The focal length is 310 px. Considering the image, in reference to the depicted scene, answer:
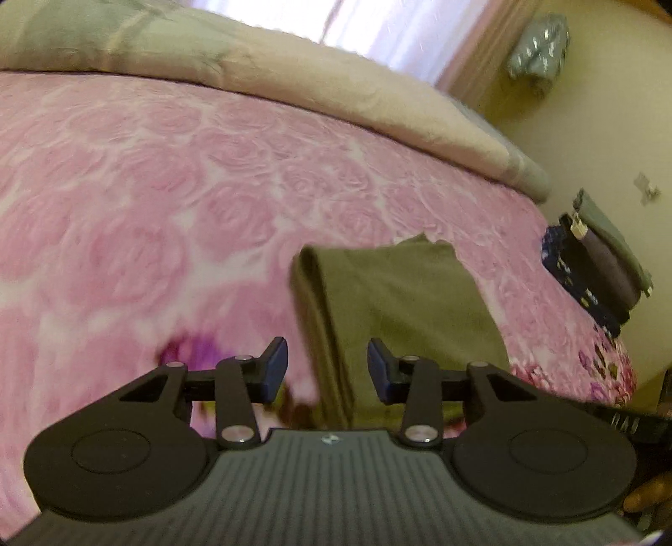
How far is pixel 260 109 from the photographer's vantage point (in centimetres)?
52.7

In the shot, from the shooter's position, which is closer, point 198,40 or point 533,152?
point 198,40

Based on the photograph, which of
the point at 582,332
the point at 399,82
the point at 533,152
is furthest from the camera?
the point at 533,152

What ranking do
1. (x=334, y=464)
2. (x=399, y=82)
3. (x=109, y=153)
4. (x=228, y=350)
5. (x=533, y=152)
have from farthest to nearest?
(x=533, y=152) > (x=399, y=82) > (x=109, y=153) > (x=228, y=350) > (x=334, y=464)

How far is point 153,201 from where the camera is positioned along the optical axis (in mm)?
278

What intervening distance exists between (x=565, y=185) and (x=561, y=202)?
96 mm

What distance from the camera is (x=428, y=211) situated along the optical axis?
51.1 centimetres

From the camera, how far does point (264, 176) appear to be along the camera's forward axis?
0.39 m

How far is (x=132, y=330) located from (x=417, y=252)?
27.4cm

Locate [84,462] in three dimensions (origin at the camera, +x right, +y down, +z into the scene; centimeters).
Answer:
(-5.1, 3.8, 4.3)

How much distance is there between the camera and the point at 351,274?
26.0 centimetres

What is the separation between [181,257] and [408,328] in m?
0.20

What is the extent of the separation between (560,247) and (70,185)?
887 millimetres

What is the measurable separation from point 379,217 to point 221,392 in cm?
37.9

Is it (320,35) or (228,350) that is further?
(320,35)

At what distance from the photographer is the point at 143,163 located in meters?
0.31

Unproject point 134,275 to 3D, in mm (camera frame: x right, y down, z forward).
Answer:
(-153, -2, 219)

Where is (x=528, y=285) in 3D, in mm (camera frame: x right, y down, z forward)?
(363, 14, 504)

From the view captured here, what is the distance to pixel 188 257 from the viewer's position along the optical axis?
0.26m

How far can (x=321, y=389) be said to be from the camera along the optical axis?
0.22 metres

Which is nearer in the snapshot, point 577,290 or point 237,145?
point 237,145

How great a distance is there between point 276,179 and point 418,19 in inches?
64.74

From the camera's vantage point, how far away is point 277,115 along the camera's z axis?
0.53 meters
